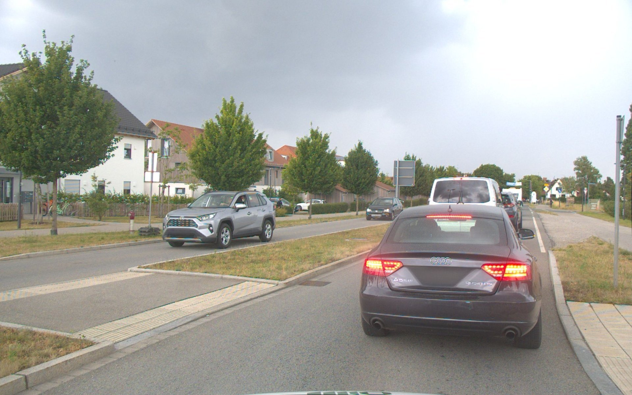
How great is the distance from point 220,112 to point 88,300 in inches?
944

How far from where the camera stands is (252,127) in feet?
98.5

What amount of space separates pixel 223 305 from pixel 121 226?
23.1 meters

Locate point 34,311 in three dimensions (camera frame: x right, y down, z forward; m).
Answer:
(-3.67, 1.43, 6.81)

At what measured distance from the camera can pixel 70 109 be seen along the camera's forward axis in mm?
18712

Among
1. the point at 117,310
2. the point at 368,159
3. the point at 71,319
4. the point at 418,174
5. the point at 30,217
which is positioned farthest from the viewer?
the point at 418,174

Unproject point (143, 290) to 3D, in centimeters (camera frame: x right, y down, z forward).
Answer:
(-278, 143, 832)

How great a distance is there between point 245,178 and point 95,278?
20.2m

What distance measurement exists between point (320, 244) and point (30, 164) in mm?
10535

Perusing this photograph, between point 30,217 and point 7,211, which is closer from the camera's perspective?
point 7,211

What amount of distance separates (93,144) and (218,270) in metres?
10.9

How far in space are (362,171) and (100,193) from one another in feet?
84.5

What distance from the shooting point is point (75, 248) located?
1450 cm

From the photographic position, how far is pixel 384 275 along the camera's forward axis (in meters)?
5.01

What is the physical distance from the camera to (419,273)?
4.86 m

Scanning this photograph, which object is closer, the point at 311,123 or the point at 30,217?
the point at 30,217

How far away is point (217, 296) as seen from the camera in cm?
802

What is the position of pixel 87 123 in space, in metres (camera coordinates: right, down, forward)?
(-8.41, -2.43, 19.09)

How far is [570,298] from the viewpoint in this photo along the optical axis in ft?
25.1

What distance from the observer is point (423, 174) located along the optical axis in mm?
73692

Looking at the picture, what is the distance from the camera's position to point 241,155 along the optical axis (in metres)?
31.0

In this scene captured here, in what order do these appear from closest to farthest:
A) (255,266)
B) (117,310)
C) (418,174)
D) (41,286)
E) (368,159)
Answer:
(117,310), (41,286), (255,266), (368,159), (418,174)

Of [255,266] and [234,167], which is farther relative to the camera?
[234,167]
